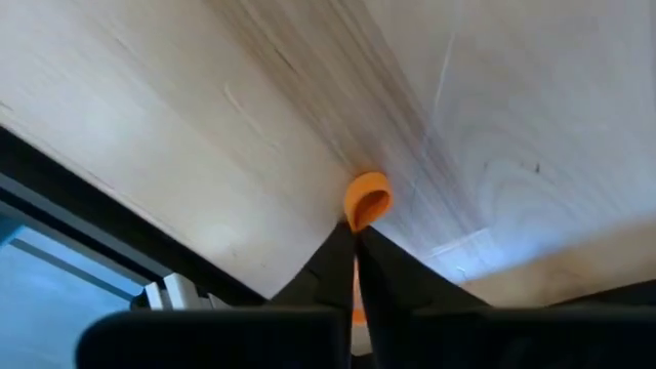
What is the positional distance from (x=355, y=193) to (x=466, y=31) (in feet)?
0.159

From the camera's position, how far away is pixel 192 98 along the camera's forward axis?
0.263ft

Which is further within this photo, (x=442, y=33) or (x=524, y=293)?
(x=524, y=293)

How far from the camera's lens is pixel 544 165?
9.1 cm

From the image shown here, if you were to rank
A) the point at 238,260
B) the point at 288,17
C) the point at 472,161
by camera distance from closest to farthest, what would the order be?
the point at 288,17
the point at 472,161
the point at 238,260

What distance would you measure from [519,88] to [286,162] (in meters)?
0.060

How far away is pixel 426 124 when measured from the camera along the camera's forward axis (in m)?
0.083

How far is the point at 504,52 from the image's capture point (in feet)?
0.233

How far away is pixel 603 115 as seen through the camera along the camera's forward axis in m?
0.080

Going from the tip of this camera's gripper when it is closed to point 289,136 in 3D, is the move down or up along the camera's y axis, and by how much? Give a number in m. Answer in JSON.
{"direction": "up", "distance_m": 0.031}

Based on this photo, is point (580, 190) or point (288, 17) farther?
point (580, 190)

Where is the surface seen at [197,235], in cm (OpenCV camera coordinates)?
(-4.5, 1.8, 11.5)

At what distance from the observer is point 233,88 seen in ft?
0.257

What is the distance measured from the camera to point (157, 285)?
0.129 meters

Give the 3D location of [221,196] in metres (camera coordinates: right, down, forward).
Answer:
(-0.032, 0.004, 0.102)

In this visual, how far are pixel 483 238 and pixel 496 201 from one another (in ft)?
0.057

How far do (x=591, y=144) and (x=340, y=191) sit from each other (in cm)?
6.7

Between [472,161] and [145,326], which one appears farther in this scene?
[472,161]

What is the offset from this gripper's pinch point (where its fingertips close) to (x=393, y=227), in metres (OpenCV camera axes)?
(0.011, -0.004, 0.000)

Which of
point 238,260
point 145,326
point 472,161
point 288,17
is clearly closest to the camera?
point 145,326

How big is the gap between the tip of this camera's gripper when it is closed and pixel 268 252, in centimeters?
3.4

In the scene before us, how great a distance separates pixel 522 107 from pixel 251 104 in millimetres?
65

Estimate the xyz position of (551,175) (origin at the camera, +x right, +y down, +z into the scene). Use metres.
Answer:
(0.063, -0.002, 0.093)

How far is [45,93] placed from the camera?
80 millimetres

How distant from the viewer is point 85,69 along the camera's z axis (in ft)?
0.249

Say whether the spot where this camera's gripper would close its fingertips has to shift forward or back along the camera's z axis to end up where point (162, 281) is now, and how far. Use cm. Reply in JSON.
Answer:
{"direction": "forward", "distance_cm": 1.9}

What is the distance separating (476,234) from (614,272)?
6.1 centimetres
